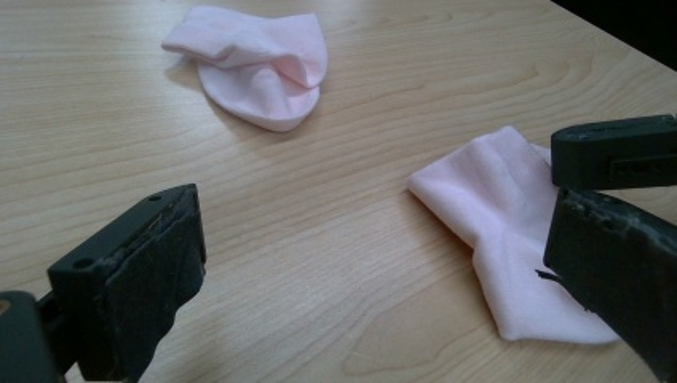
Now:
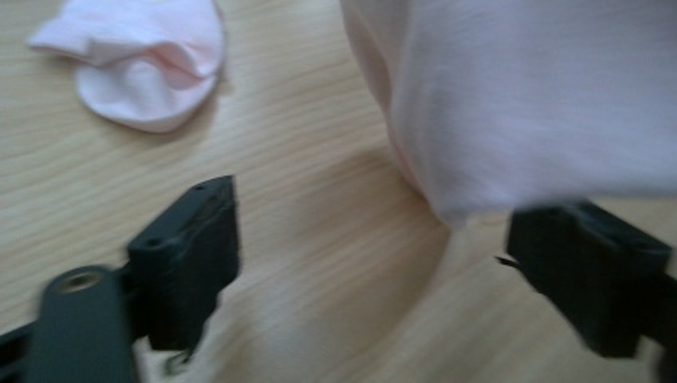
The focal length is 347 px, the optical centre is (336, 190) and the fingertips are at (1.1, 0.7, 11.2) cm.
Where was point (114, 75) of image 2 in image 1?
[238, 78]
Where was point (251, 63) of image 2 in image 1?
[345, 79]
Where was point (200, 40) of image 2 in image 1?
[309, 55]
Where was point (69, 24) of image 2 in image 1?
[200, 30]
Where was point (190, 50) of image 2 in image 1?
[304, 63]
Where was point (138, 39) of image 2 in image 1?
[269, 49]
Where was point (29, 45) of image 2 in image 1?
[162, 44]
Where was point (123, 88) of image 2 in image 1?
[247, 89]
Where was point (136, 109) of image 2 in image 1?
[260, 108]
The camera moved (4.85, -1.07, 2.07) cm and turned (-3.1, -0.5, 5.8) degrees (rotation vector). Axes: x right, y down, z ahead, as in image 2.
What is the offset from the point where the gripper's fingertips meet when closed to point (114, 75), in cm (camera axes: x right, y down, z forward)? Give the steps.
In image 1: (238, 78)
Lens distortion: small
Corrected for the turn = (238, 78) rotated by (3.1, 0.5, -5.8) degrees = (228, 68)
Disparity in x = 228 − 114 = 114 px
Pixels from centre = 228 − 336 = -108 px
Depth = (focal length × move right − pixels from centre × move ahead) ÷ disparity = (347 × 4.85 − (-108) × 2.07) ÷ 114 = (1682.95 − (-223.56)) ÷ 114 = 1906.51 ÷ 114 = 16.7 cm
Right of the camera = (x − centre x) × depth ÷ focal length = (114 − 336) × 16.7 ÷ 347 = -10.7 cm
Down from the camera = (y − centre y) × depth ÷ focal length = (75 − 190) × 16.7 ÷ 347 = -5.5 cm
From the fingertips = (right, down, depth) − fingertips = (-10.7, -5.5, 16.7) − (1.1, 0.7, 11.2) = (-11.8, -6.2, 5.5) cm
Between the fingers? no
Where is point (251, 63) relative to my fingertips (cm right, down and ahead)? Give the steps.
In image 1: (345, 79)
Lens distortion: small
Corrected for the turn = (345, 79) rotated by (3.1, 0.5, -5.8) degrees = (336, 57)
Disparity in x = 336 − 251 = 85 px
Pixels from centre = 336 − 336 = 0 px
Depth = (focal length × move right − pixels from centre × move ahead) ÷ disparity = (347 × 4.85 − 0 × 2.07) ÷ 85 = (1682.95 − 0) ÷ 85 = 1682.95 ÷ 85 = 19.8 cm
Right of the camera = (x − centre x) × depth ÷ focal length = (251 − 336) × 19.8 ÷ 347 = -4.9 cm
Down from the camera = (y − centre y) × depth ÷ focal length = (63 − 190) × 19.8 ÷ 347 = -7.2 cm
From the fingertips = (right, down, depth) − fingertips = (-4.9, -7.2, 19.8) − (1.1, 0.7, 11.2) = (-6.0, -7.9, 8.6) cm
Between the fingers? no
